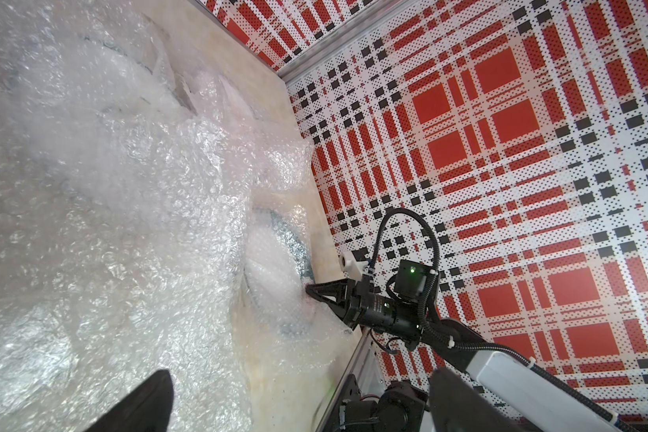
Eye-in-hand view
To face the flat bubble wrap sheet near (82, 203) head-on, the hand should translate 18.3 cm to the left and 0.8 cm up.
The estimated depth of the flat bubble wrap sheet near (82, 203) from the camera is 22.3 cm.
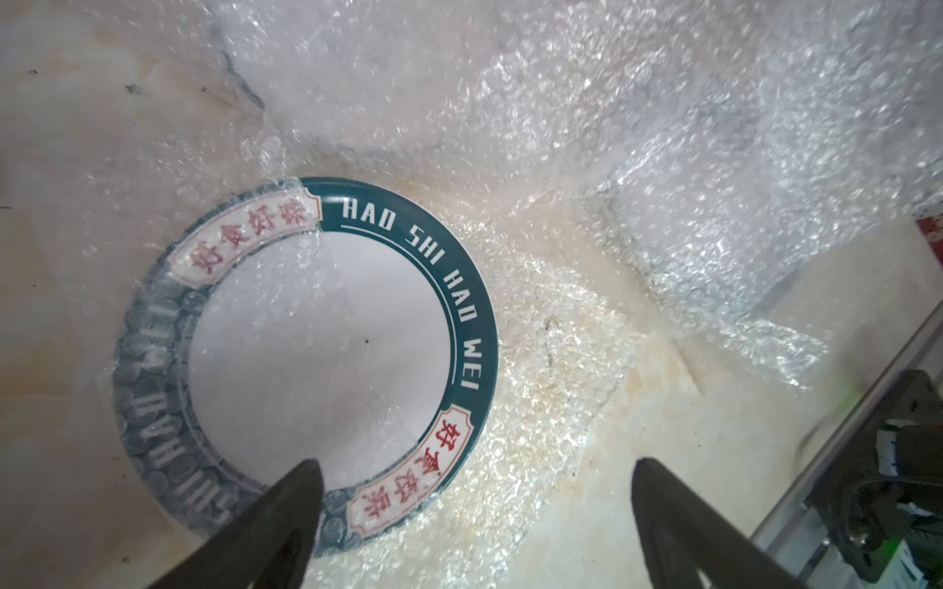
The estimated depth of the dinner plate near (316, 347) from the camera is 19.0 cm.
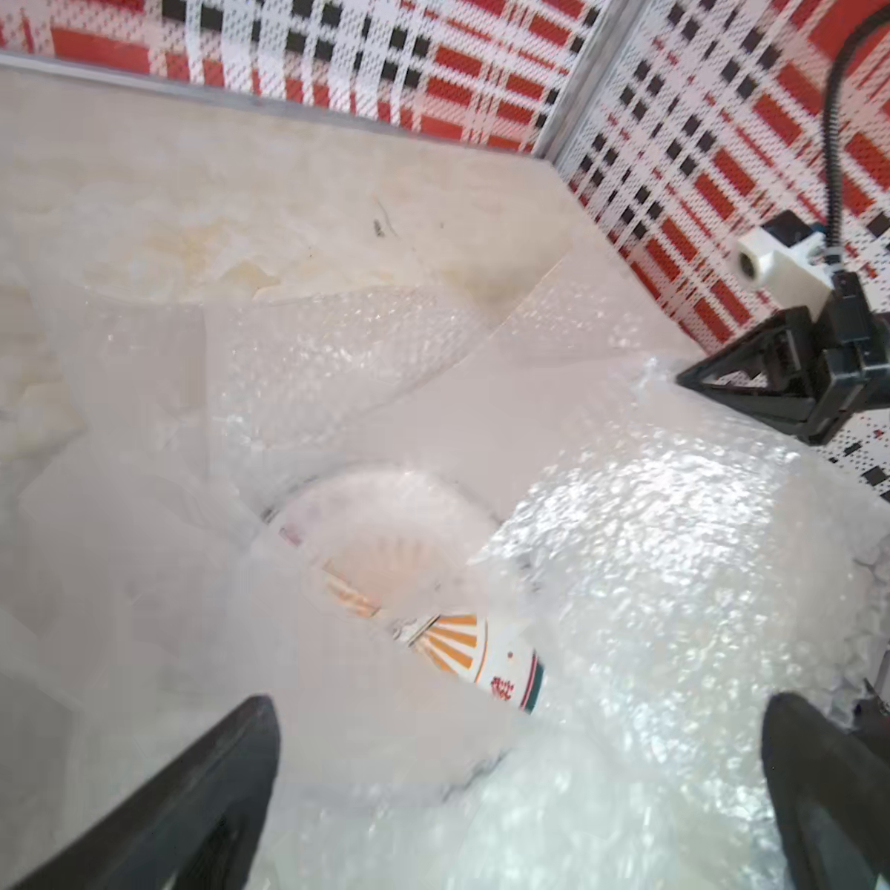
The estimated depth of the plate near (493, 662) from the camera is 30.4 cm.
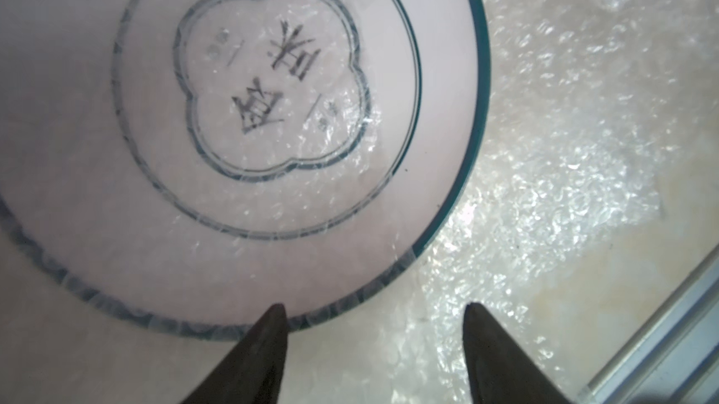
The estimated depth of the emblem plate near (442, 86) from the camera is 12.8 cm.
